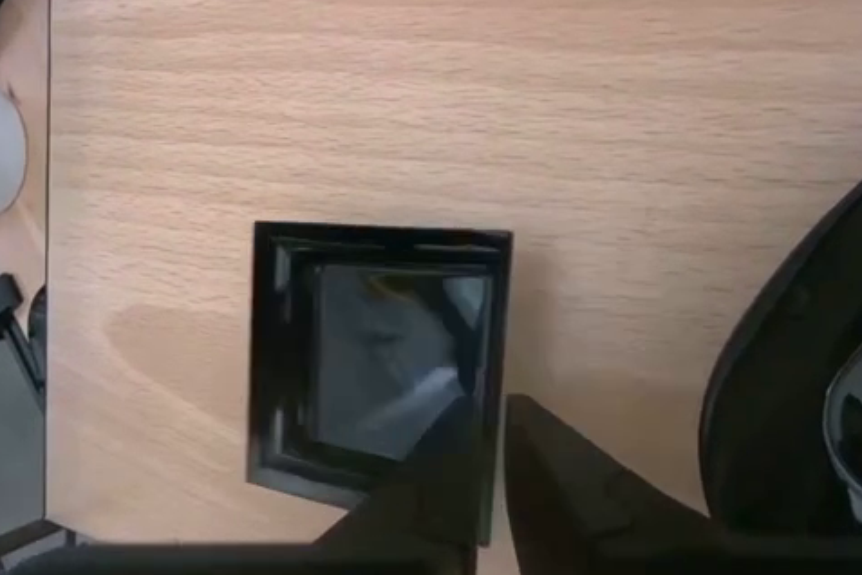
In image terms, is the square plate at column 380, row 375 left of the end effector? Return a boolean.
true
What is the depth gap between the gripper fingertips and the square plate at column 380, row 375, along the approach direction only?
Roughly 0.019 m ahead of the tips.
